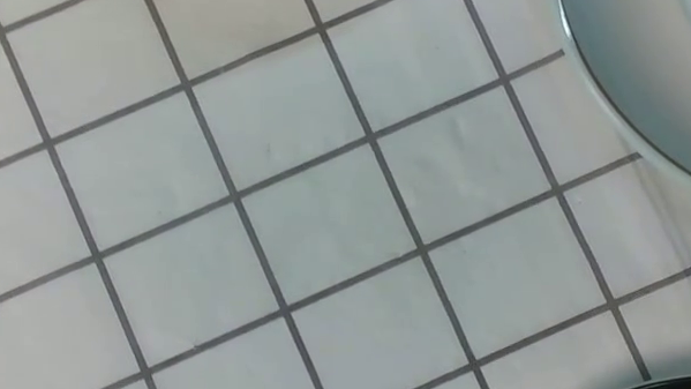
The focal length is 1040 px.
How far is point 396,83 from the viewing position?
33.4 centimetres

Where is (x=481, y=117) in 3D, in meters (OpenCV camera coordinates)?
(0.043, -0.025, 0.334)

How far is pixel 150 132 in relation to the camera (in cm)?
32.9

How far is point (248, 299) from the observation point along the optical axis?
1.060 feet

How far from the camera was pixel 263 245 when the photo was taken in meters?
0.326

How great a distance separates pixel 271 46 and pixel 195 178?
0.160 feet

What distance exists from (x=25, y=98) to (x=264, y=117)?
0.248ft

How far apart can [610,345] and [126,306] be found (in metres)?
0.151

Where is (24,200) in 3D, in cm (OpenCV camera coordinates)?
(-10.0, 0.2, 32.5)

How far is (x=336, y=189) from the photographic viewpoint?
329 mm

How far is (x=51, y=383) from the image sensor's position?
1.041 feet

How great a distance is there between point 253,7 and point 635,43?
0.394ft

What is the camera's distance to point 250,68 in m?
0.333

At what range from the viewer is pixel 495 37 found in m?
0.338

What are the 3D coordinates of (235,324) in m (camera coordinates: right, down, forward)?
(-0.034, 0.041, 0.322)

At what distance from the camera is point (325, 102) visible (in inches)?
13.10

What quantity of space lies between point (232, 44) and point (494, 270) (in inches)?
4.33

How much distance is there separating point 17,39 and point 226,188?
82 millimetres
